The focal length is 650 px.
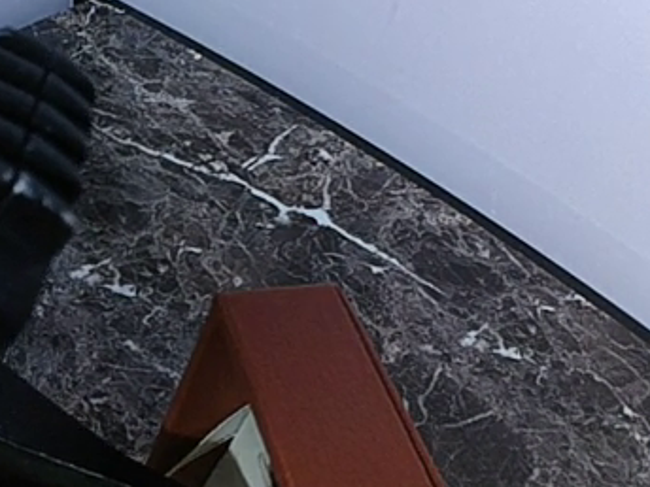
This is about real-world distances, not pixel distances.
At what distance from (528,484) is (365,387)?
284mm

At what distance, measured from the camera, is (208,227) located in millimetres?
431

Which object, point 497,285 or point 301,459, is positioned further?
point 497,285

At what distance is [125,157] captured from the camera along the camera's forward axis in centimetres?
45.9

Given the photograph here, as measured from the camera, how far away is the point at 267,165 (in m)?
0.484

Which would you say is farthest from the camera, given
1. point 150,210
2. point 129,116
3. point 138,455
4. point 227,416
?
point 129,116

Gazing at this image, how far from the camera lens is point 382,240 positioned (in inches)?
17.92

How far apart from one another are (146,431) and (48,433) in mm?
225

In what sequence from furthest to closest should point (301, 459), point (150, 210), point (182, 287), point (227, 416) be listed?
point (150, 210) → point (182, 287) → point (227, 416) → point (301, 459)

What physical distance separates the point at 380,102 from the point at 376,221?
0.377 ft

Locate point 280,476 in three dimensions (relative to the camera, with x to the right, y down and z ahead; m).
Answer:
(-0.006, 0.038, 0.101)

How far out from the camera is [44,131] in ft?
0.176

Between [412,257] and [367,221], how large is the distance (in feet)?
0.140

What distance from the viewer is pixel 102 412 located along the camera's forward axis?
327mm

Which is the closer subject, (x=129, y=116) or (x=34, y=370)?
(x=34, y=370)

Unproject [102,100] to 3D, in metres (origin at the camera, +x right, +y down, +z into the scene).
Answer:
(-0.180, -0.118, 0.500)

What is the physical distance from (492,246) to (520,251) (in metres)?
0.026

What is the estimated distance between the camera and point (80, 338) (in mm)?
353

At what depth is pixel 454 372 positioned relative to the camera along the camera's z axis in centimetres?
39.4

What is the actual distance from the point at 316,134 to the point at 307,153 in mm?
27

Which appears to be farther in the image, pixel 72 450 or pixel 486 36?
pixel 486 36

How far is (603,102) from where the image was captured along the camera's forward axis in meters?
0.411

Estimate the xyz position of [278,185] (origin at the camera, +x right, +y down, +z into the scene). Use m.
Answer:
(-0.034, -0.042, 0.471)
